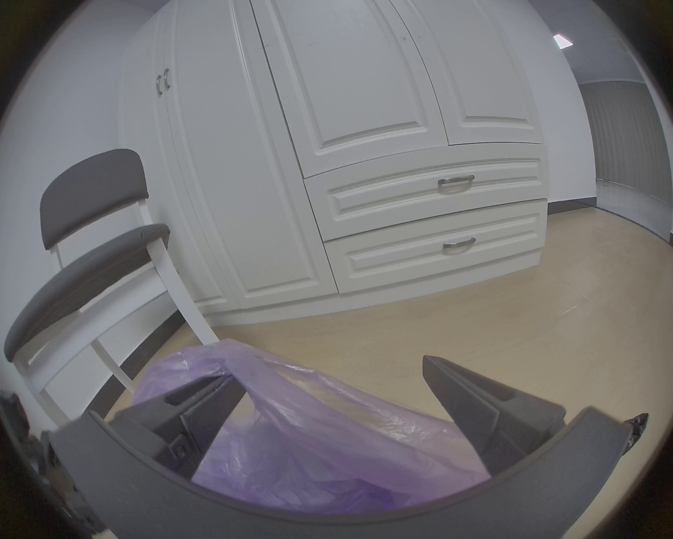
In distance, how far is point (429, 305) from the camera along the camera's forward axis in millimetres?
535

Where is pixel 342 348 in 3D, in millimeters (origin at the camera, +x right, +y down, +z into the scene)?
(16, 222, 487)

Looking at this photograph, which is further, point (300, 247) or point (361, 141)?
point (300, 247)

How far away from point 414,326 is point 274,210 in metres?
0.52

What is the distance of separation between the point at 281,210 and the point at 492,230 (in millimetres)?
641

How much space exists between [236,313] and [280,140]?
26.01 inches

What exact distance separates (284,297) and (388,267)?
14.44 inches

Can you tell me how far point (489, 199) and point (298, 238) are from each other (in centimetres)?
57.4

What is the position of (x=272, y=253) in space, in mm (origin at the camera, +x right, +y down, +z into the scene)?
(-200, -51, 555)

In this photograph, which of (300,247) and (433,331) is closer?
(433,331)

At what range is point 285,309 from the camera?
2.162 feet

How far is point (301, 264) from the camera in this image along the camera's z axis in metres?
0.56

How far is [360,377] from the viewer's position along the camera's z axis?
0.39m

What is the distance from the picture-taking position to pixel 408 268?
1.756ft

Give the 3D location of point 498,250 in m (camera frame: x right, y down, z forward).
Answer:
(0.531, -0.065, 0.472)

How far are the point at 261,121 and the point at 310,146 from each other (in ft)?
0.53

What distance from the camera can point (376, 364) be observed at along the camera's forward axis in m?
0.41

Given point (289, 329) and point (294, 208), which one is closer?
point (294, 208)

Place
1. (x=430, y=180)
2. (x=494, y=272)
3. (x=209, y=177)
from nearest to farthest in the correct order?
(x=430, y=180)
(x=209, y=177)
(x=494, y=272)

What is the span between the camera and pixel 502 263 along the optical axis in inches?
19.56

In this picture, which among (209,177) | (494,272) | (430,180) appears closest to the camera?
(430,180)

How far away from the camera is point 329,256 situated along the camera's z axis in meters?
0.54

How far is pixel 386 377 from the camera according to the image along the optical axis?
0.37 metres
